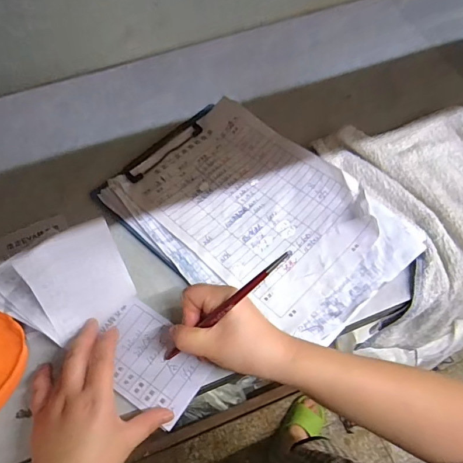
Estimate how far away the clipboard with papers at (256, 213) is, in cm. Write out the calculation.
Opposite edges: (150, 148), (364, 319)
True span ≈ 30.2 cm
Span in pixels = √((364 - 150)² + (319 - 148)²) = 274 px
Focal length ≈ 410 px
Depth = focal length × true span / span in pixels = 410 × 30.2 / 274 = 45.2 cm
